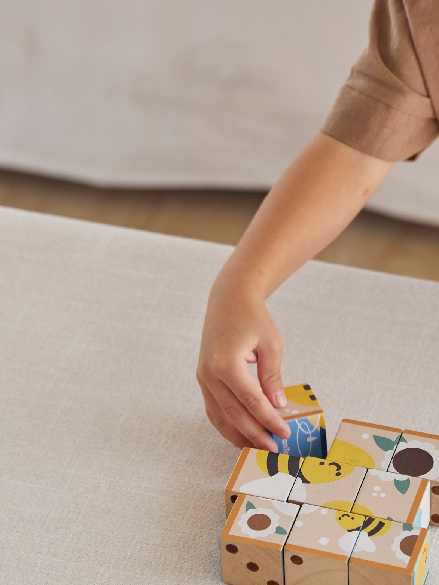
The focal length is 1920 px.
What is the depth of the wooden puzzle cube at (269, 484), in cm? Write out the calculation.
Edge pixels: (226, 513), (303, 458)
Actual size ~ 6.0 cm
Size in pixels = sqrt((303 - 226)**2 + (513 - 458)**2) = 95 px
Distance from the camera = focal length * actual size / size in pixels = 1920 * 6.0 / 95 = 121.3 cm
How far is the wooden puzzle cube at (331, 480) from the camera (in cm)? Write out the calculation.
Edge pixels: (296, 478), (358, 492)
Actual size ~ 4.0 cm
Size in pixels = sqrt((358 - 296)**2 + (492 - 478)**2) = 64 px
Distance from the camera = focal length * actual size / size in pixels = 1920 * 4.0 / 64 = 120.0 cm
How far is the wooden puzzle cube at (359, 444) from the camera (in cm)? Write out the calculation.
Edge pixels: (334, 439), (394, 451)
Actual size ~ 3.9 cm
Size in pixels = sqrt((394 - 334)**2 + (451 - 439)**2) = 61 px
Distance from the camera = focal length * actual size / size in pixels = 1920 * 3.9 / 61 = 122.8 cm
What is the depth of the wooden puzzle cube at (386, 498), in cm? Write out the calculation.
Edge pixels: (359, 489), (429, 504)
Actual size ~ 4.5 cm
Size in pixels = sqrt((429 - 359)**2 + (504 - 489)**2) = 72 px
Distance from the camera = focal length * actual size / size in pixels = 1920 * 4.5 / 72 = 120.0 cm
